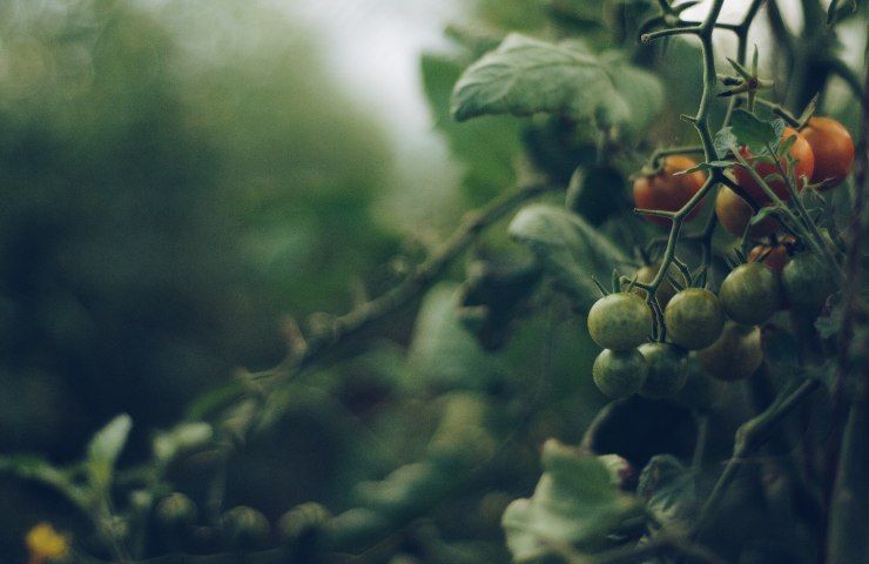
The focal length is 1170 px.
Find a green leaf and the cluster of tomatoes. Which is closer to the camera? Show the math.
Green leaf: pixel (550, 84), depth ≈ 49.9 cm
Cluster of tomatoes: pixel (736, 294), depth ≈ 44.3 cm
Depths: 44.3 < 49.9
Answer: cluster of tomatoes
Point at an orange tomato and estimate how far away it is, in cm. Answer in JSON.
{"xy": [740, 215], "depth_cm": 46.7}
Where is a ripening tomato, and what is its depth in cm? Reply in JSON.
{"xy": [770, 168], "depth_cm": 46.2}
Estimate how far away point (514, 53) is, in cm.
50.3
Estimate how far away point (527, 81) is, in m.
0.494
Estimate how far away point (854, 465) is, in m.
0.459
